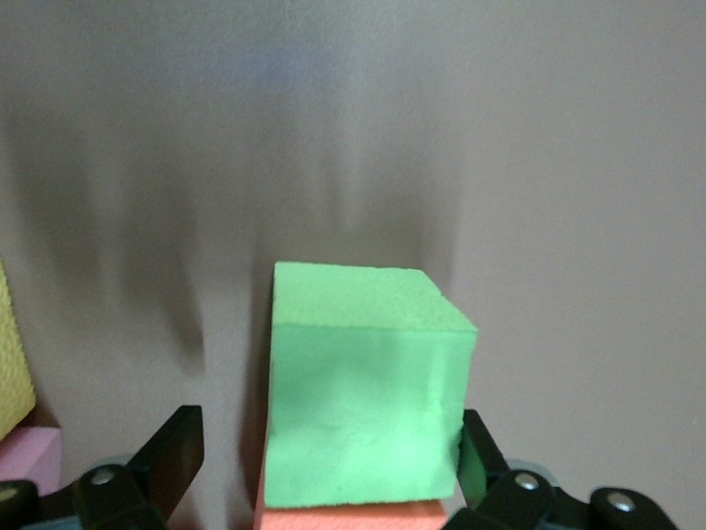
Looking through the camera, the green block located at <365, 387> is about 12 centimetres away.
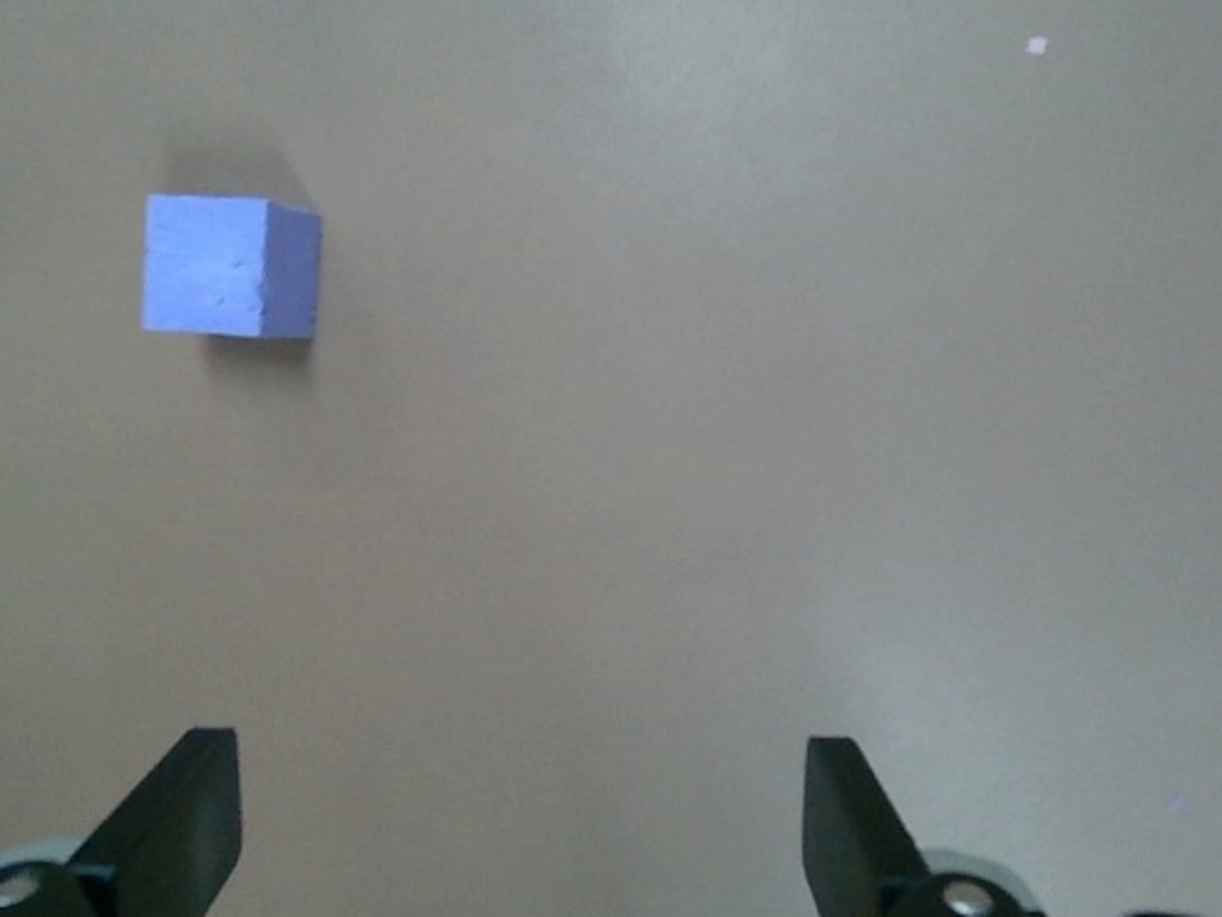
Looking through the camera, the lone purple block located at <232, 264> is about 43 centimetres away.
